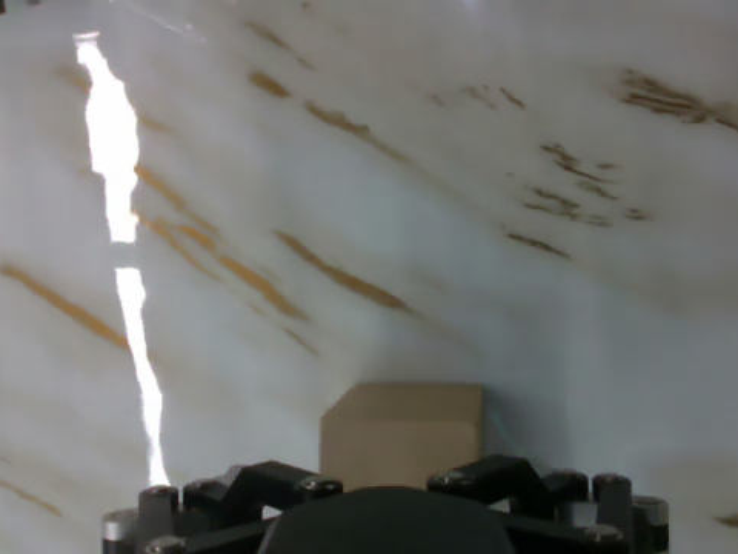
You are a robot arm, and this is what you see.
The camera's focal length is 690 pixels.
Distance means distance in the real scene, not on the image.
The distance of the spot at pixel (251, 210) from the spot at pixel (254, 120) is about 0.040 metres.
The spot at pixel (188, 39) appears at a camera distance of 0.316 metres.
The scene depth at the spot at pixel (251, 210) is 0.318 metres.
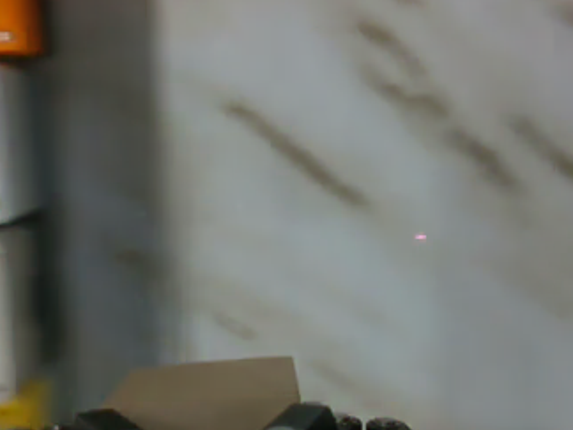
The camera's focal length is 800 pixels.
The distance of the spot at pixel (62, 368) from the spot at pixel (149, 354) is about 0.047 metres.
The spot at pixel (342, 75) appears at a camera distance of 0.404 metres.
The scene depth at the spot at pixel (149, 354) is 0.421 metres.
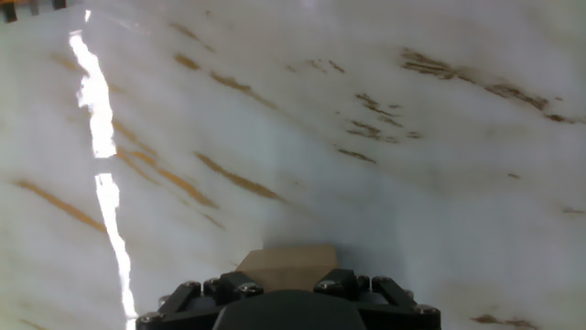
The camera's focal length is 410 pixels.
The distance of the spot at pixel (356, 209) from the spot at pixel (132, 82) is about 0.186 metres.
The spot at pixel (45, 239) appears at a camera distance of 0.315 metres.
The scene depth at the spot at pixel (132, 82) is 0.302 metres.
